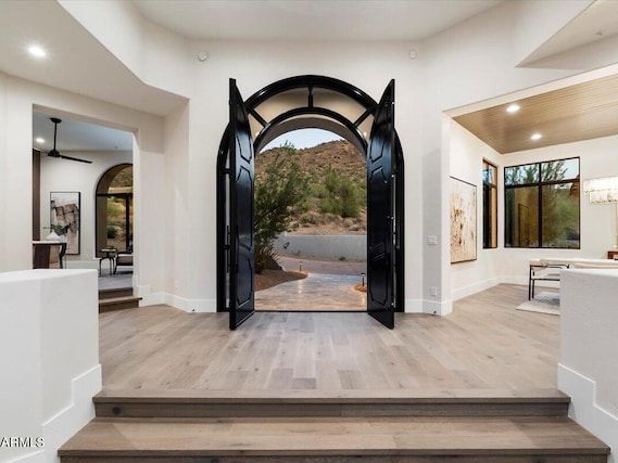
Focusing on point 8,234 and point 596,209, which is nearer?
point 8,234

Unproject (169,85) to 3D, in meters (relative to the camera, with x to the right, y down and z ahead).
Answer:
(-1.83, -1.93, 4.06)

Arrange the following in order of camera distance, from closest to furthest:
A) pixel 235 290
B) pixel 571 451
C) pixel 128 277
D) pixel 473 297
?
pixel 571 451, pixel 235 290, pixel 473 297, pixel 128 277

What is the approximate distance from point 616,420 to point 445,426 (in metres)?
0.92

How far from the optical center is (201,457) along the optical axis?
1.79 meters

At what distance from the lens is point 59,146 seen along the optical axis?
306 inches

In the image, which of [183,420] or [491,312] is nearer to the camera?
[183,420]

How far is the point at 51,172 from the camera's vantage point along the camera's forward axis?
26.4 feet

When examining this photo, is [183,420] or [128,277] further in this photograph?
[128,277]

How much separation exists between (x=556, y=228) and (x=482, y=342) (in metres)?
5.11

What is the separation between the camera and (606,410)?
1.79m

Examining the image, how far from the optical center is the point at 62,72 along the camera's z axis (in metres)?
3.54

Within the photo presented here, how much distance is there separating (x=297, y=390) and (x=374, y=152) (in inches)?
121

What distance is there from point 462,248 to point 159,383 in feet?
16.3

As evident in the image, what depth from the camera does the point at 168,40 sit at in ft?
13.3

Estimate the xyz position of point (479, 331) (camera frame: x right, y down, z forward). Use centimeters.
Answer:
(193, 113, 341)

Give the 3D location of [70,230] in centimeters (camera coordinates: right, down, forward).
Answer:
(-623, -3, 809)

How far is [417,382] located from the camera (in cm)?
222

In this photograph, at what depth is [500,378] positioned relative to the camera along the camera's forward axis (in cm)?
227

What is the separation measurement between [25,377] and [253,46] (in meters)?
4.37

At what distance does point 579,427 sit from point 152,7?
5565 mm

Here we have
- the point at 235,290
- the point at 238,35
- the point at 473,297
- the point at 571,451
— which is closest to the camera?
the point at 571,451

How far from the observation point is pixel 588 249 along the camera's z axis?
6110 mm
